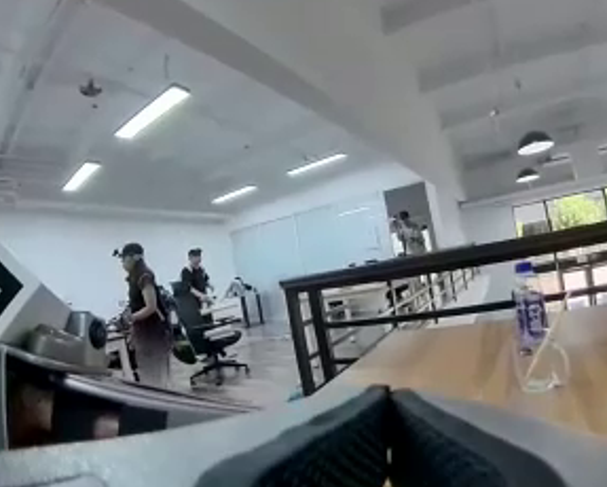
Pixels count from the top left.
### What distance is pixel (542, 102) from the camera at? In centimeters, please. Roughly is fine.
404

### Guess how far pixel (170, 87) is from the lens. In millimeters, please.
2802

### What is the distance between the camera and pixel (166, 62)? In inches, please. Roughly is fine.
134

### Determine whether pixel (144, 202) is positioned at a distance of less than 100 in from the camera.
Nope

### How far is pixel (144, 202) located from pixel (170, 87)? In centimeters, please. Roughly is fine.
387

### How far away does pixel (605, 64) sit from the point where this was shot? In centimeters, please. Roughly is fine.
306

